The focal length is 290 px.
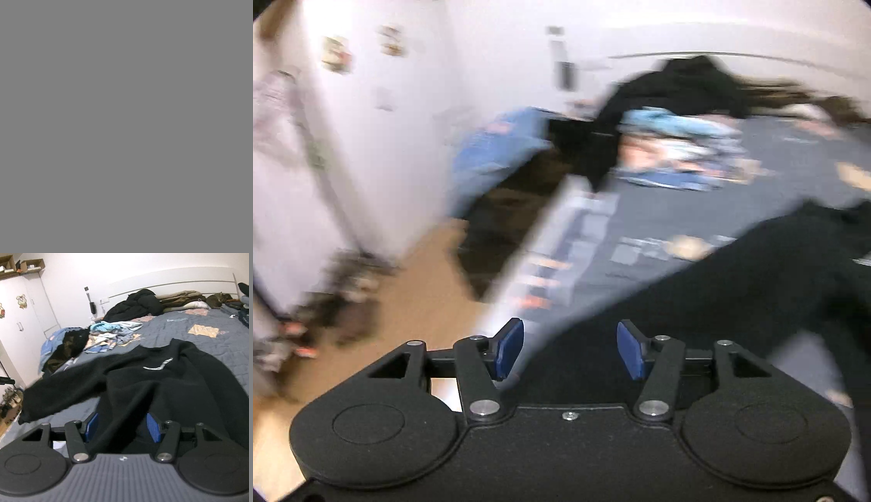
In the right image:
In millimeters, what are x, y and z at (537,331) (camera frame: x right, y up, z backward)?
(-48, -112, -404)

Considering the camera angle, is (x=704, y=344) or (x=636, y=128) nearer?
(x=704, y=344)

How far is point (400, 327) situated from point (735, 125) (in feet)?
5.599

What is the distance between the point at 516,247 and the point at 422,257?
0.971 meters

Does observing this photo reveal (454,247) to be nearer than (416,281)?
Yes

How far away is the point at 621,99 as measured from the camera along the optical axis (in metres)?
1.267

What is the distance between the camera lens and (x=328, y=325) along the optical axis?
3.918 ft

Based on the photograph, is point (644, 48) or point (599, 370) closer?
point (599, 370)

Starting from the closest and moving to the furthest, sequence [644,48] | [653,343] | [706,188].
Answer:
[653,343] < [706,188] < [644,48]

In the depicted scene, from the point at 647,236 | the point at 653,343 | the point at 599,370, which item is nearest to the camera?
the point at 653,343

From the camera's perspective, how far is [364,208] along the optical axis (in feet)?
4.111

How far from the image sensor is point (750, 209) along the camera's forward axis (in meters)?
0.523

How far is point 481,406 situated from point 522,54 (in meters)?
2.085

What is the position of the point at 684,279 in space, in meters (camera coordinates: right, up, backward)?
(0.163, -0.036, -0.392)

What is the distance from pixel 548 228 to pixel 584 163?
0.750 feet

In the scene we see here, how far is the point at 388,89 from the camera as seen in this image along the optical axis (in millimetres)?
1227

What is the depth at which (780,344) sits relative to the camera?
10.40 inches

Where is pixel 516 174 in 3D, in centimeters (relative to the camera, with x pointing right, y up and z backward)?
(-16.1, 23.7, -82.8)

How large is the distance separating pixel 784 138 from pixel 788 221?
633mm

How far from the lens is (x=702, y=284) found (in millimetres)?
371

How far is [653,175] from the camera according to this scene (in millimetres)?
665

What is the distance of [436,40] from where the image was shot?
1.443 m

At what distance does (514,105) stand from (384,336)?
171.0 centimetres
